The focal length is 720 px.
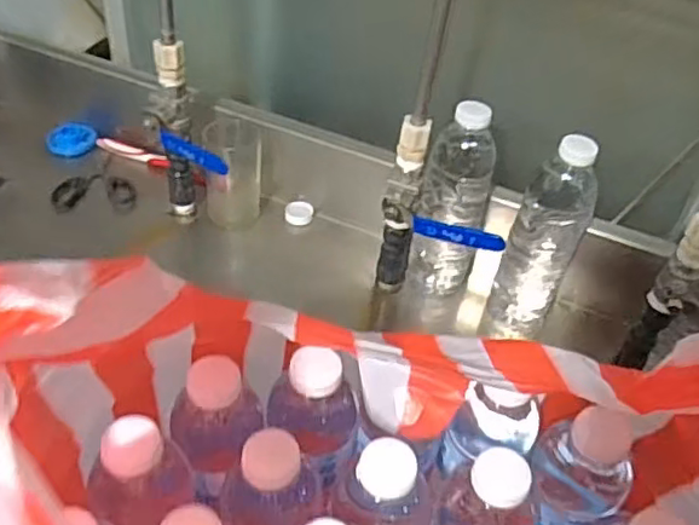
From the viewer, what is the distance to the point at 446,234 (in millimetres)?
621

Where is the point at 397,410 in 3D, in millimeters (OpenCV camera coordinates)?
(23, 73, 350)

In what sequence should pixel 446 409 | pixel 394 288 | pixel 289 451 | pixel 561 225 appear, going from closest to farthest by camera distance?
pixel 446 409
pixel 289 451
pixel 561 225
pixel 394 288

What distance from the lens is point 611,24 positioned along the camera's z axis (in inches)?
32.23

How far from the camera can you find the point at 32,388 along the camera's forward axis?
340mm

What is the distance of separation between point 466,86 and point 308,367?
0.427 metres

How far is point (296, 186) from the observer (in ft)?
2.736

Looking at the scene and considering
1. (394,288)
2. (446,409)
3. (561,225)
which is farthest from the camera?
(394,288)

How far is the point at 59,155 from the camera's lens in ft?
2.855

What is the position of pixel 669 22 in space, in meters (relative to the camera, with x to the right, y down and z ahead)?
(0.356, -0.267, 0.797)

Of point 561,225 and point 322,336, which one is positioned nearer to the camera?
point 322,336

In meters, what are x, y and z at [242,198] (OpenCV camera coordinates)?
(-0.118, -0.070, 0.790)

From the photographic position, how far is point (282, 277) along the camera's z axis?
2.857 ft

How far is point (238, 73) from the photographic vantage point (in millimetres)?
883

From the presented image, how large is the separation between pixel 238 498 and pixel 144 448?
6.4 cm

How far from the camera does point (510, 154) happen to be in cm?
80.5

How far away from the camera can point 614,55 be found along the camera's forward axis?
0.823m

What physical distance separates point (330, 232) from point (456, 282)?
0.165 m

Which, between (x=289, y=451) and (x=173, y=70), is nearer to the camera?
(x=289, y=451)

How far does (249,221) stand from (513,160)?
30.5cm

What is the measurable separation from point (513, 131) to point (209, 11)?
38.5 cm

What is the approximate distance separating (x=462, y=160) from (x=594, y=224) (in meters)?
0.159
